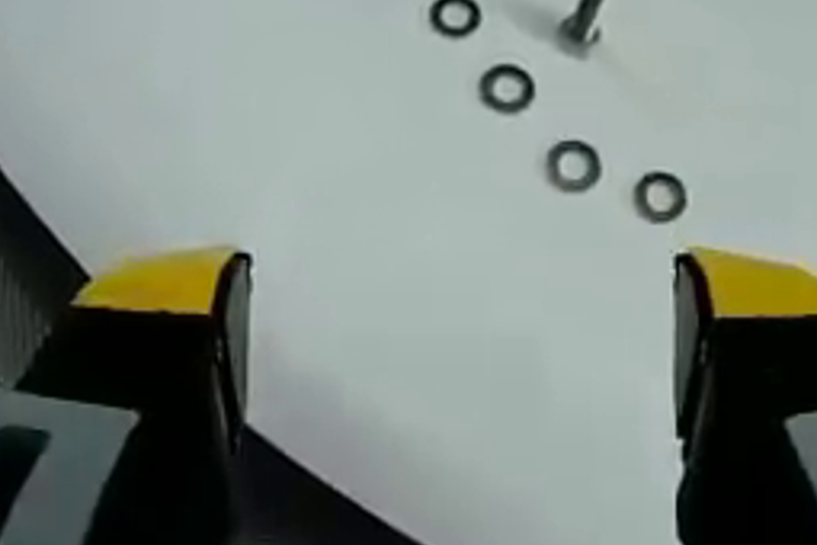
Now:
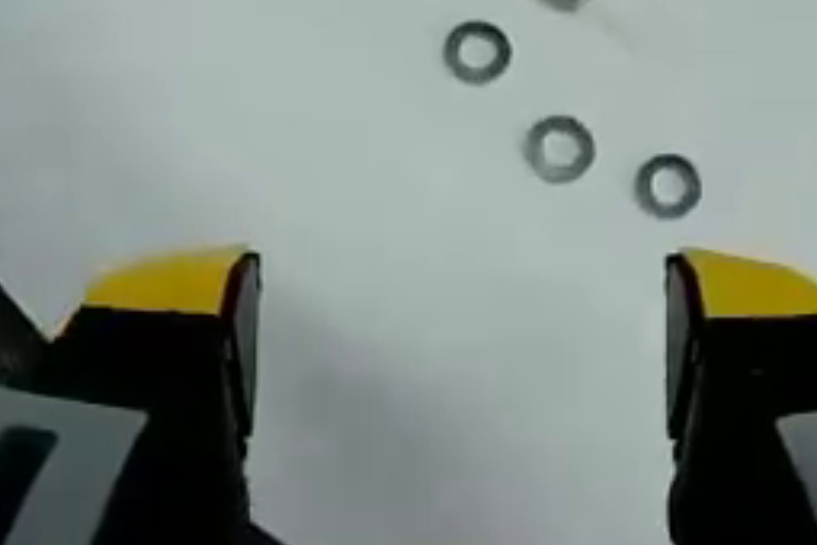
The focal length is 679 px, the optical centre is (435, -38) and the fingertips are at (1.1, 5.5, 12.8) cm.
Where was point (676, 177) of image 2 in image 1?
[666, 190]
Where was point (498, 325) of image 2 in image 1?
[522, 308]
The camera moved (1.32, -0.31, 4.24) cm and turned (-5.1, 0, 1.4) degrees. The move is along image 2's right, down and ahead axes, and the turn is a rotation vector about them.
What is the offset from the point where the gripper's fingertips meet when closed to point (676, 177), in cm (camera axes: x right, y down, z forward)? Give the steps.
In image 1: (666, 190)
Lens distortion: too large to triangulate
Depth ≈ 17.5 cm
Right of the camera ≈ 6.8 cm
Down from the camera ≈ 6.0 cm
Offset = (right, down, depth) − fingertips = (6.8, 6.0, 17.5) − (1.1, 5.5, 12.8) = (5.7, 0.5, 4.7) cm
Would closing now pinch that exact spot? no
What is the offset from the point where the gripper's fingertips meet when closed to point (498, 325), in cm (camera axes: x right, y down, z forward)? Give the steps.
In image 1: (522, 308)
Lens distortion: large, but it mostly cancels out here
Corrected for the turn = (522, 308) rotated by (5.1, 0, -1.4) degrees = (526, 233)
Shift in y = 233 − 325 = -92 px
Pixels from centre = 233 − (-38) = 271 px
Depth = (focal length × move down − pixels from centre × move ahead) ÷ shift = (679 × (-0.31) − 271 × 4.24) ÷ (-92) = (-210.49 − 1149.04) ÷ (-92) = -1359.53 ÷ (-92) = 14.8 cm
Right of the camera ≈ 1.5 cm
Down from the camera ≈ 8.8 cm
Offset = (right, down, depth) − fingertips = (1.5, 8.8, 14.8) − (1.1, 5.5, 12.8) = (0.4, 3.3, 2.0) cm
Would closing now pinch that exact spot? no
